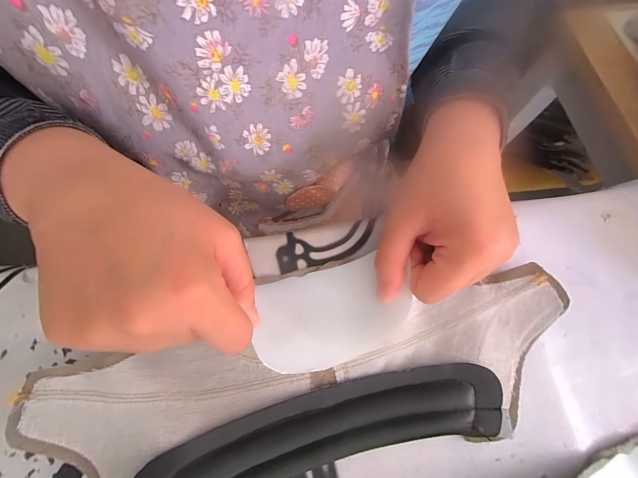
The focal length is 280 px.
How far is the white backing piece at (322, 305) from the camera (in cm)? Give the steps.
Opposite edges: (252, 339), (410, 292)
Actual size: about 11.7 cm
Size in the image = sqrt((410 - 252)^2 + (339 - 292)^2) = 165 px
Depth = focal length * actual size / size in the image = 280 * 11.7 / 165 = 19.9 cm
